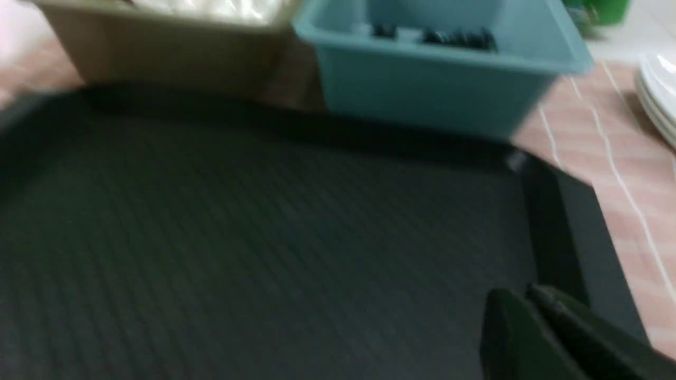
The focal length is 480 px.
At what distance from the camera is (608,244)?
298mm

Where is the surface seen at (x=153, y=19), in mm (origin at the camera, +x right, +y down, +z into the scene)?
(-149, -138, 370)

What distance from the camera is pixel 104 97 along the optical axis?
41.9cm

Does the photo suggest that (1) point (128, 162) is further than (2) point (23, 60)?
No

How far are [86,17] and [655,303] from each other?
455mm

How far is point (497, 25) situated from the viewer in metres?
0.589

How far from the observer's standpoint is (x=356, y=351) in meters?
0.260

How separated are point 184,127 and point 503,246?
0.274 m

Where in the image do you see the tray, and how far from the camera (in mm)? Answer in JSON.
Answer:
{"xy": [559, 211], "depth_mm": 325}

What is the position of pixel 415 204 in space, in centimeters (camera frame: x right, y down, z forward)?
(5.0, 0.4, 35.8)

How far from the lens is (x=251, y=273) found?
29.5 centimetres

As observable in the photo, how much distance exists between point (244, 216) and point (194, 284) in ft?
0.211

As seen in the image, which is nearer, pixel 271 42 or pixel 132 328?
pixel 132 328

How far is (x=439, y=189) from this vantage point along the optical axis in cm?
37.3

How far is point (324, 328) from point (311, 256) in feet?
0.180

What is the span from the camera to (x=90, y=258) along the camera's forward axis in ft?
0.964

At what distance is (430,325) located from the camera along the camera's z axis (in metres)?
0.276

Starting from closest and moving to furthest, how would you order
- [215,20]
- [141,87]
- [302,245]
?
[302,245], [215,20], [141,87]
